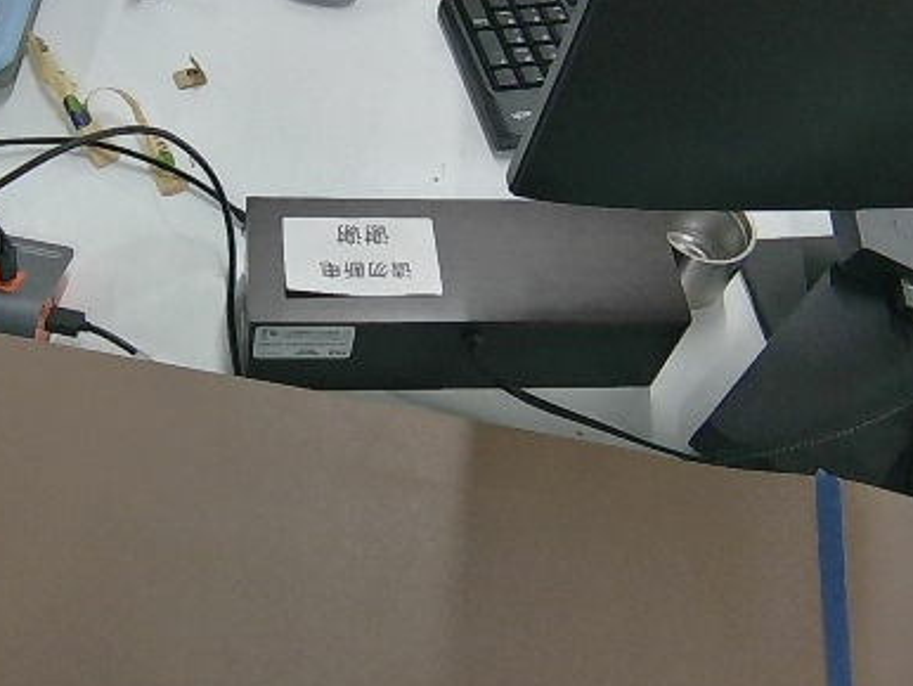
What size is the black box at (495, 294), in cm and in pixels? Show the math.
Actual size ≈ 22.6 cm
Edge pixels: (244, 294), (682, 294)
Size in the image = 682 − 244 = 438 px
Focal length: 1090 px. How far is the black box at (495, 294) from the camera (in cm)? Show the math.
Depth = focal length × actual size ÷ size in the image = 1090 × 22.6 ÷ 438 = 56.2 cm
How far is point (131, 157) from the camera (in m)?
0.672
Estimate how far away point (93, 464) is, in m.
0.442
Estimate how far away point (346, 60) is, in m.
0.740
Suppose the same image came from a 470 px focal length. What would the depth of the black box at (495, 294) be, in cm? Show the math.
Depth = focal length × actual size ÷ size in the image = 470 × 22.6 ÷ 438 = 24.3 cm
